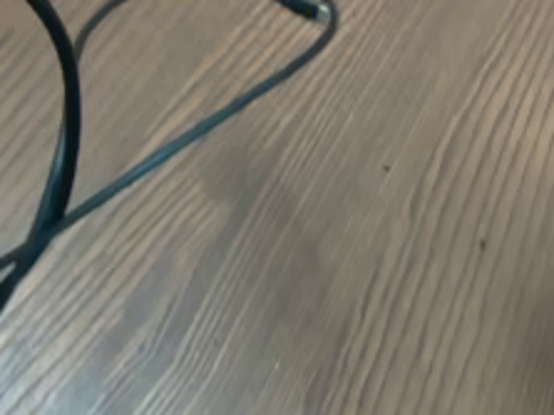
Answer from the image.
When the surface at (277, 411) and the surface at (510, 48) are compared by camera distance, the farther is the surface at (510, 48).
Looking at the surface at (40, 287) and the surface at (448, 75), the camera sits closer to the surface at (40, 287).
